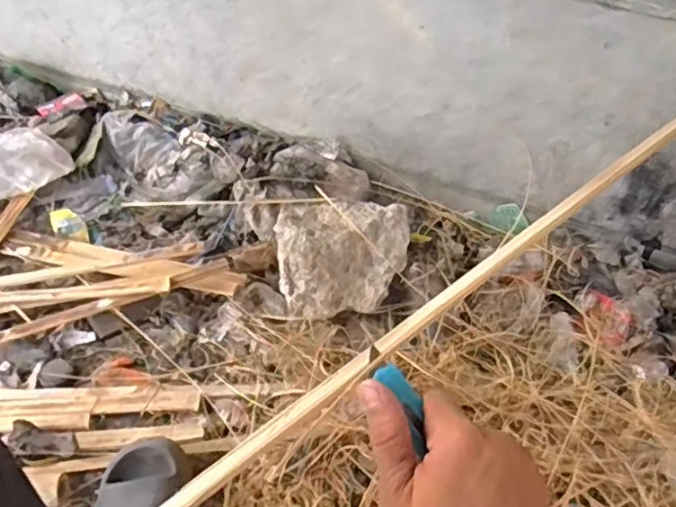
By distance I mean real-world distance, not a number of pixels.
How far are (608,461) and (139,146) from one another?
975 millimetres

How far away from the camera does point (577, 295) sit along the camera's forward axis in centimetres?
103.6

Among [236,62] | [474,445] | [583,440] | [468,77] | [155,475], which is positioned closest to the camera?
[474,445]

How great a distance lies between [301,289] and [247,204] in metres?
0.218

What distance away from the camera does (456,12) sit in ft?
2.962

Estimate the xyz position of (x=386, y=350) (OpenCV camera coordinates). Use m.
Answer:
(0.028, 0.057, 0.358)

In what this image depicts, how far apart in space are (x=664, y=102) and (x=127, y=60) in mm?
949

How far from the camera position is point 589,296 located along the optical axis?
1039 mm

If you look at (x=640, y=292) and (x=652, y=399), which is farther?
(x=640, y=292)

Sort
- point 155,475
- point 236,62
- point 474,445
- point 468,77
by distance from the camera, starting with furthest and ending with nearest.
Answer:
point 236,62, point 468,77, point 155,475, point 474,445

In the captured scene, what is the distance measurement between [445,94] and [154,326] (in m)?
0.606

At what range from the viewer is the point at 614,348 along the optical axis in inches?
39.39

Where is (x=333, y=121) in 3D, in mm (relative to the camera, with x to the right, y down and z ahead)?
(-7, -242, 1120)

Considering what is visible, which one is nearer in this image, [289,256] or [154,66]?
[289,256]

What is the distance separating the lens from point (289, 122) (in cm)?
114.7

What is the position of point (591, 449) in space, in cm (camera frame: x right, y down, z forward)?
(35.7, 27.6, 85.8)

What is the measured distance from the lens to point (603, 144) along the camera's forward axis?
965 mm

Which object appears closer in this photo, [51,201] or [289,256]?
[289,256]

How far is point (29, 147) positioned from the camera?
1105 millimetres

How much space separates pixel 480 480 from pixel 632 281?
0.846 metres

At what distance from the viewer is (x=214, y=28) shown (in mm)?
1073

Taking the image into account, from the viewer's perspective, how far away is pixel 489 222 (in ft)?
3.791

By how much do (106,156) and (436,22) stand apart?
0.673 meters
